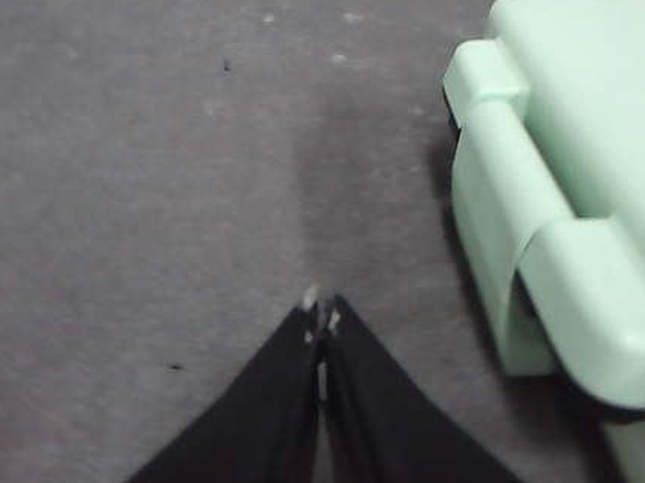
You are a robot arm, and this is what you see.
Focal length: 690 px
The remaining forward travel before the fingers are even with the lid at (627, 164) is 9 cm.
The side of the gripper that the lid is on is the right.
